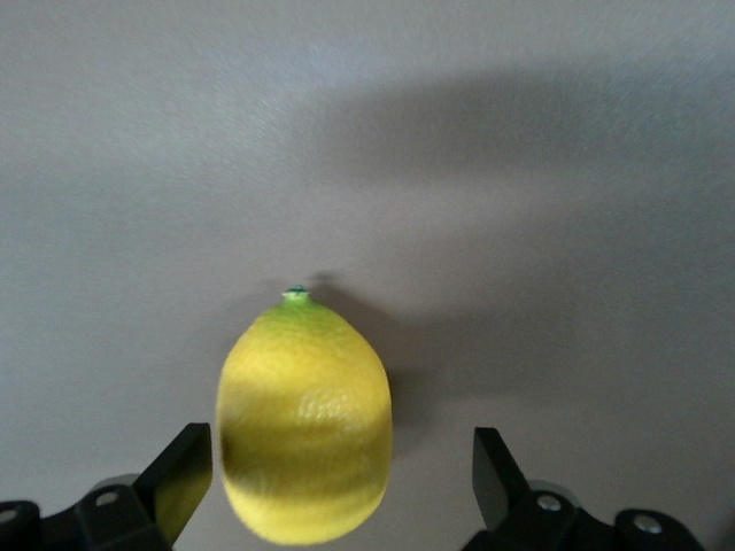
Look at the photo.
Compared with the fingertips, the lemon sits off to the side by 10 millimeters left.
